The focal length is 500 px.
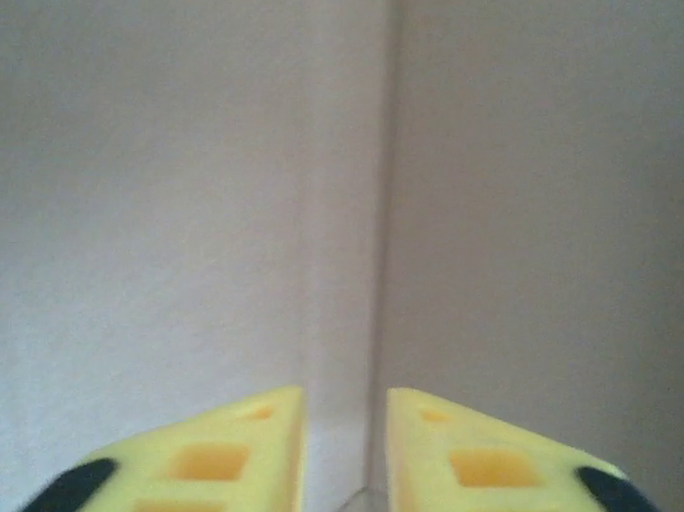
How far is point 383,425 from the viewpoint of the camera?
0.856ft

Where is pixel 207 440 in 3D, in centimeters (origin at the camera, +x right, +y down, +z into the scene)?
(-1.9, 2.6, 7.0)

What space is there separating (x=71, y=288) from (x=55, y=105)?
0.147ft

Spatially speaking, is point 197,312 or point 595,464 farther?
point 197,312

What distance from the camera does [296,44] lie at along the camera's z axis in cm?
17.1

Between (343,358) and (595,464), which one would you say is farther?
(343,358)

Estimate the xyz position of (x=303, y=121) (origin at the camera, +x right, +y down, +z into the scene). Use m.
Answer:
(-0.014, -0.049, 0.182)

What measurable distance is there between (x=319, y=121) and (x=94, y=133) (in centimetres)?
8.6

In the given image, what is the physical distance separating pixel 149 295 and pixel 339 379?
11.5cm

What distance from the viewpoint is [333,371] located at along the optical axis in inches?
8.99

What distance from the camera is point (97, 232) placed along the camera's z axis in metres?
0.129

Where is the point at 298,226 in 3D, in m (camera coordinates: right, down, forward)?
(-0.016, -0.011, 0.191)

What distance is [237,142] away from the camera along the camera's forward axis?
16.0 cm

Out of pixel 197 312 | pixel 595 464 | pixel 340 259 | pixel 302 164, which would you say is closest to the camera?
pixel 595 464

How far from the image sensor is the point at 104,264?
0.433 ft

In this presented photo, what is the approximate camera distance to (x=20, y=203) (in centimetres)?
11.3

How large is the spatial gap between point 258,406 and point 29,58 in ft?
0.302

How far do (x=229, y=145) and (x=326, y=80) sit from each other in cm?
5.2

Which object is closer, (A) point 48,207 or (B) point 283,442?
(B) point 283,442

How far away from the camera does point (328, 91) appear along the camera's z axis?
0.189 metres

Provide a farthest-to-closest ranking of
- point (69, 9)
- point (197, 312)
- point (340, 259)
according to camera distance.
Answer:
point (340, 259) > point (197, 312) > point (69, 9)

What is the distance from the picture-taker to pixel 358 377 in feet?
0.815

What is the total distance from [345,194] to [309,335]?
0.061 m
